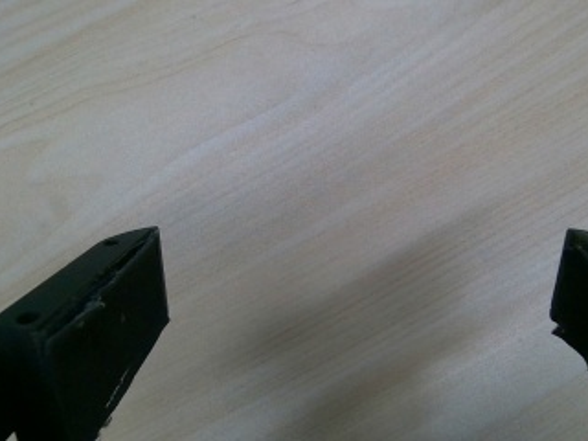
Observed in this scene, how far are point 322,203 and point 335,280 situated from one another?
2.6cm

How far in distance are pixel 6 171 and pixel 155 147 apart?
53 mm

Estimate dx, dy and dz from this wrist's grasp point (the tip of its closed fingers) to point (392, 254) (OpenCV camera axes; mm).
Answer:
(15, 4, 17)

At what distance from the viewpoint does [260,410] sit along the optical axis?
0.128m

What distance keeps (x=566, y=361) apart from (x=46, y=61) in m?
0.206

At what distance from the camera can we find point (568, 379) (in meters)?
0.119

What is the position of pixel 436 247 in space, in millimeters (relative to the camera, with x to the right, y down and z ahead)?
(47, 9, 128)

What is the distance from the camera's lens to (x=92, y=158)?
0.144 meters

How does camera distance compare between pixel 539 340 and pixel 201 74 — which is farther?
pixel 201 74

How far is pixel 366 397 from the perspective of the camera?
0.409 feet

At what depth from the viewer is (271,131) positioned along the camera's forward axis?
139mm

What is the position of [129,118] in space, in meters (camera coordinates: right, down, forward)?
(-0.058, -0.036, 0.144)

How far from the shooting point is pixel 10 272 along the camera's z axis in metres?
0.142

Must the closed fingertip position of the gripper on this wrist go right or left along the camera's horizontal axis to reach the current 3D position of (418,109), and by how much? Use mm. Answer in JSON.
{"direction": "right", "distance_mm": 25}

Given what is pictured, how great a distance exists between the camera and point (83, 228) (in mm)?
141

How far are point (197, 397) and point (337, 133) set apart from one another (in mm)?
99

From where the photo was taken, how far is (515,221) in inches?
4.99

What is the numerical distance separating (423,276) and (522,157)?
5.3cm

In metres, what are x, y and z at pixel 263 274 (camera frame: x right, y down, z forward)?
(-0.010, 0.018, 0.133)

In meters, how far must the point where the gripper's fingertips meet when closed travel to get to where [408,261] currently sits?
0.027

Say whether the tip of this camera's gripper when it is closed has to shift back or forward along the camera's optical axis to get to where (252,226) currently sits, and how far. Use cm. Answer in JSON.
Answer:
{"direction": "forward", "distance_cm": 2.3}

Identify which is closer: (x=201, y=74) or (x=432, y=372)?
(x=432, y=372)

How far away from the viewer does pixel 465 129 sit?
13.2 centimetres

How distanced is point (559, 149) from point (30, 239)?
0.183 metres
